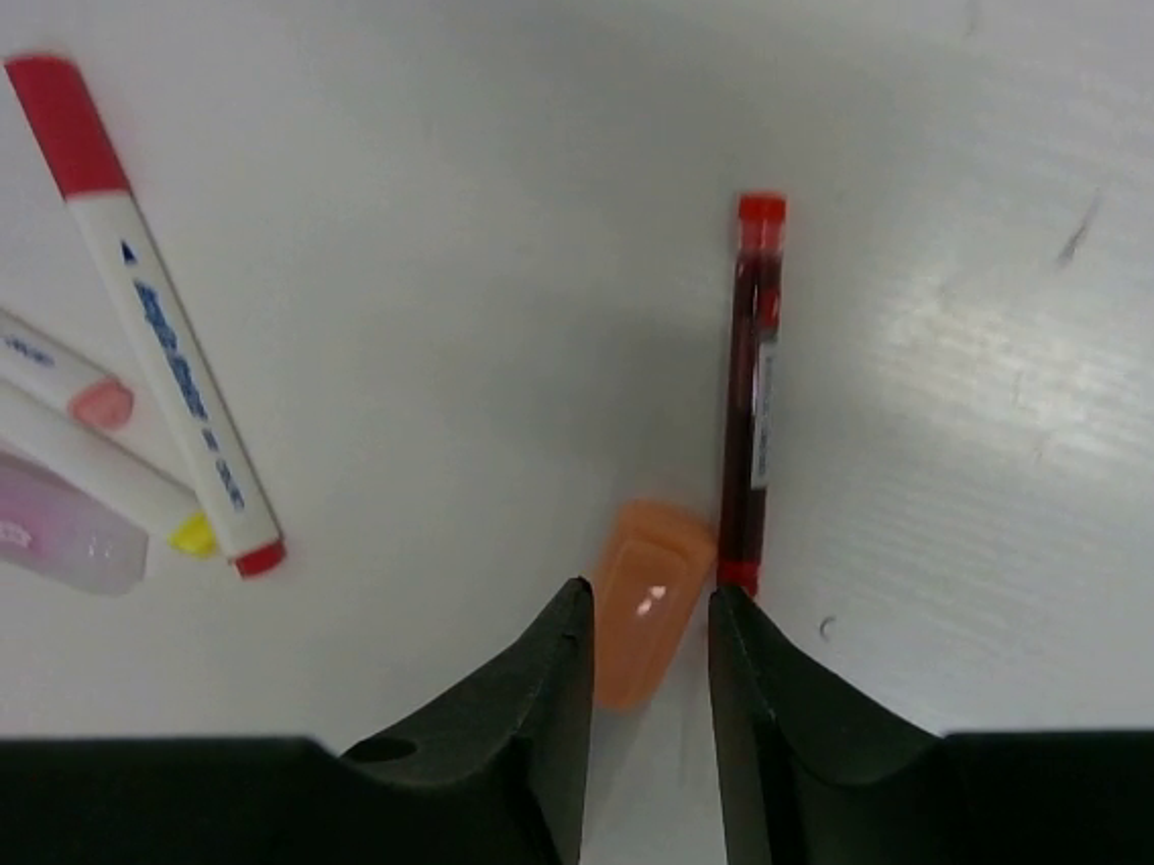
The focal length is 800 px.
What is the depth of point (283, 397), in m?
0.187
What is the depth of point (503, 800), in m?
0.063
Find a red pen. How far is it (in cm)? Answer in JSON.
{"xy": [762, 212], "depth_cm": 15.5}
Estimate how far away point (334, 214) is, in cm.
17.3
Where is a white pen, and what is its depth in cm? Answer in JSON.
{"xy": [43, 369], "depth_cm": 18.8}
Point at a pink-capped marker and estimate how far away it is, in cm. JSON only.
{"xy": [51, 90], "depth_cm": 17.0}
